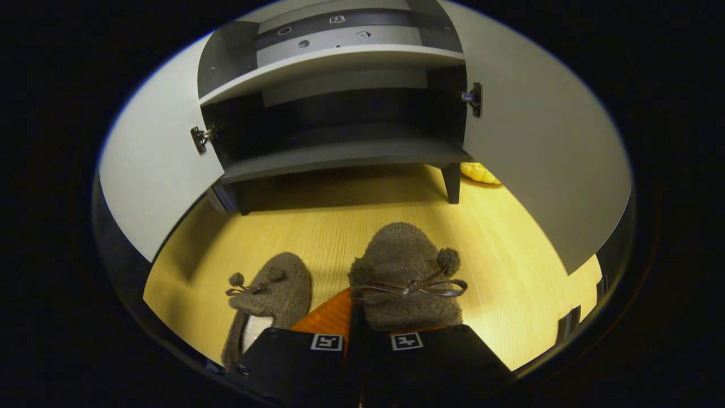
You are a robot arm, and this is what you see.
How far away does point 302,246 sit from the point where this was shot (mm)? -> approximately 291mm
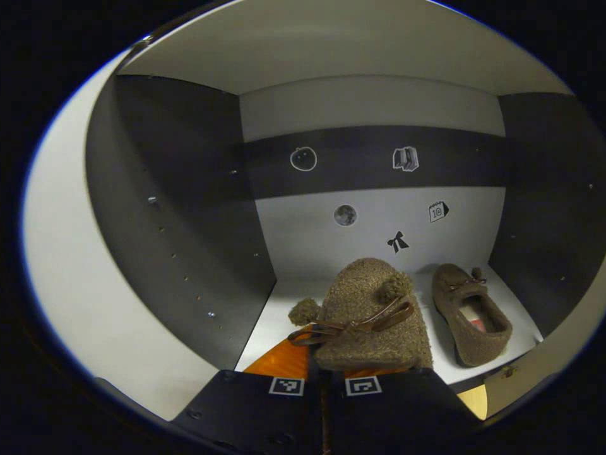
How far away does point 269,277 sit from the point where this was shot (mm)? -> approximately 387mm
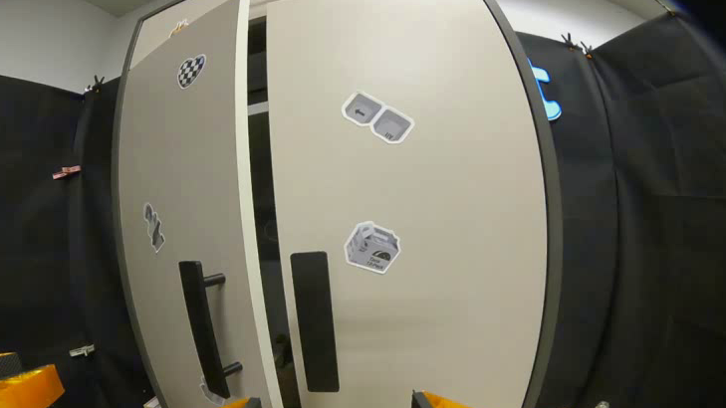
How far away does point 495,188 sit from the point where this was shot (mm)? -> approximately 308mm
